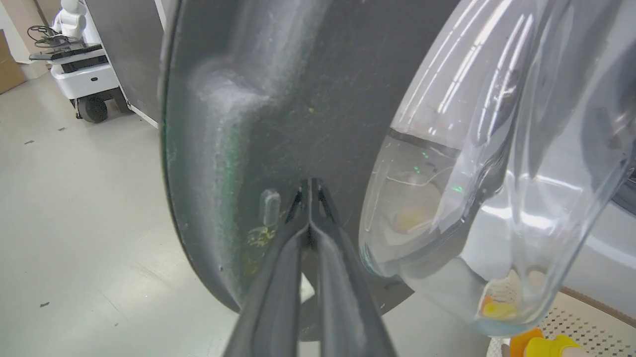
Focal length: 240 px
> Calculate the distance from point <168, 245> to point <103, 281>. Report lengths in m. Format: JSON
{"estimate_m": 0.189}
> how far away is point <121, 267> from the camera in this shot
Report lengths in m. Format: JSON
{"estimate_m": 0.702}
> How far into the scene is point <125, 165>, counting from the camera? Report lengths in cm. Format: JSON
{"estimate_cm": 114.3}
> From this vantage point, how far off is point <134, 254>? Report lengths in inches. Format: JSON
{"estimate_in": 29.1}
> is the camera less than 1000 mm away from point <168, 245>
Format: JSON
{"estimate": true}
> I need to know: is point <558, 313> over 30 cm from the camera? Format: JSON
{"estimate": true}
